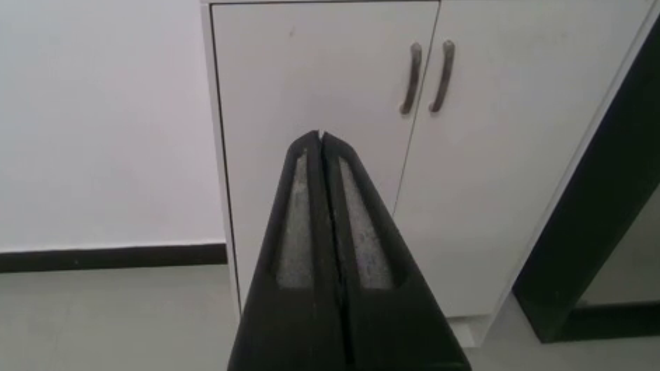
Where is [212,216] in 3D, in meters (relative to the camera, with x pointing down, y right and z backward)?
(0.068, -0.262, -1.001)

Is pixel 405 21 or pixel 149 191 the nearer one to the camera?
pixel 405 21

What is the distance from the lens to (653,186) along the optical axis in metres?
0.727

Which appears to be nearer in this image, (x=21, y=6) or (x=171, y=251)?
(x=21, y=6)

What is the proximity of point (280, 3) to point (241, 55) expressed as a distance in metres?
0.067

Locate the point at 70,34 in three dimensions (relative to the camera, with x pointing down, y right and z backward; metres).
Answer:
(-0.242, -0.415, -0.688)

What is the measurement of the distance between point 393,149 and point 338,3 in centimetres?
21.0

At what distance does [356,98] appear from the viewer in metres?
0.535

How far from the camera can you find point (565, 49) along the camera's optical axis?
0.546 m

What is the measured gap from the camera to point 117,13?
679mm

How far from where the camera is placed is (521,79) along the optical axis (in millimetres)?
562

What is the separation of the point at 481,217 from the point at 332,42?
38.5cm

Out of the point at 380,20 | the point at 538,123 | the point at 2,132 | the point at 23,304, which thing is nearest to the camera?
the point at 380,20

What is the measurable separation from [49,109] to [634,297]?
3.817ft

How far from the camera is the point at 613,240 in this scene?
0.809m

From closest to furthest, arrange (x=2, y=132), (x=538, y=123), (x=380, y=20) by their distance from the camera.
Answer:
(x=380, y=20)
(x=538, y=123)
(x=2, y=132)

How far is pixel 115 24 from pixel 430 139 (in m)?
0.515

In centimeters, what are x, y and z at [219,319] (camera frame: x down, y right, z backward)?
(29.4, -24.3, -99.5)

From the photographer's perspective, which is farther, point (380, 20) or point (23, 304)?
point (23, 304)

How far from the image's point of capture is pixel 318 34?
1.553 ft

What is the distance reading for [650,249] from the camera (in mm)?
857

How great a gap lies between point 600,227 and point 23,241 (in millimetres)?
1150

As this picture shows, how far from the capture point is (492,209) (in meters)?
0.712
